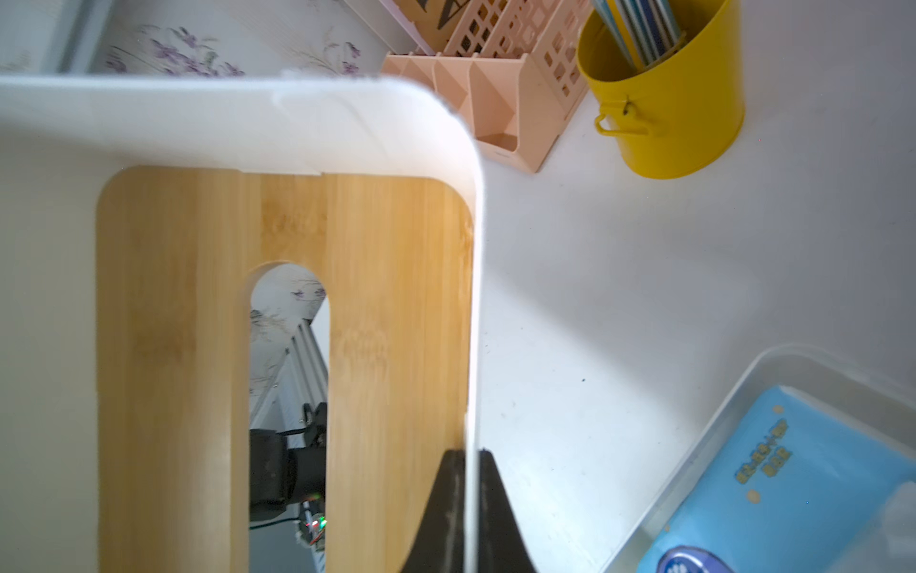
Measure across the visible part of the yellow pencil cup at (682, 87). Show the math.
Actual span: about 10.7 cm
Edges: (593, 92), (742, 85)
Span in the image = sqrt((742 - 593)^2 + (92 - 85)^2) = 149 px
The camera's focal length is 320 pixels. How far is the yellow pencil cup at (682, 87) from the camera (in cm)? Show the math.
Depth = focal length * actual span / span in the image = 320 * 10.7 / 149 = 23.0 cm
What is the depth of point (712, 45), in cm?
18.6
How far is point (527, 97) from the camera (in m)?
0.32
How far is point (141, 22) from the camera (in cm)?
38.4
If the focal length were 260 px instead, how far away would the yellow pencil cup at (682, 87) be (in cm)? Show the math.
Depth = focal length * actual span / span in the image = 260 * 10.7 / 149 = 18.7 cm
